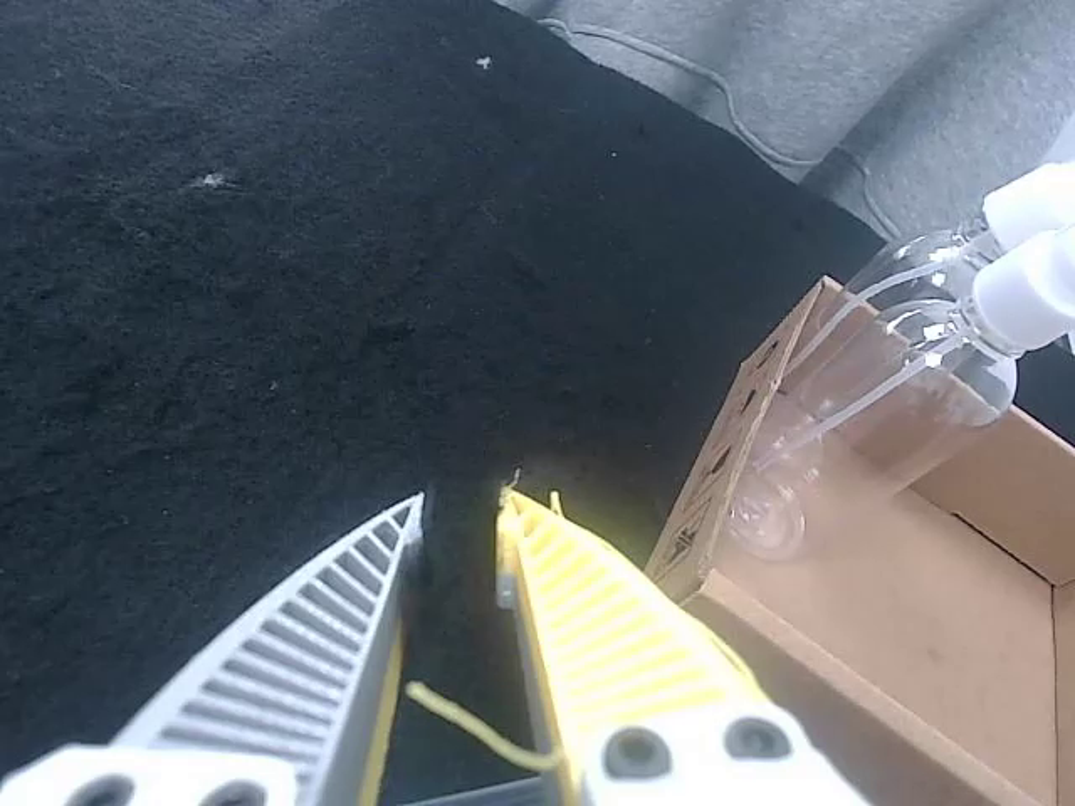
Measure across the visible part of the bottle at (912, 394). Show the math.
Physical size ≈ 4.7 cm
Opposite edges: (863, 328), (954, 450)
Apparent size = √((954 - 863)² + (450 - 328)²) = 152 px
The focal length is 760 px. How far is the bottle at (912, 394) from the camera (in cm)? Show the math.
Depth = focal length × physical size / apparent size = 760 × 4.7 / 152 = 23.5 cm
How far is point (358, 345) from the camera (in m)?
0.26
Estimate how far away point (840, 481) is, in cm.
28.0
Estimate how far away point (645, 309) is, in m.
0.33
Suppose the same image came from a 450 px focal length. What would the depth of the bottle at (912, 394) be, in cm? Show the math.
Depth = focal length × physical size / apparent size = 450 × 4.7 / 152 = 13.9 cm
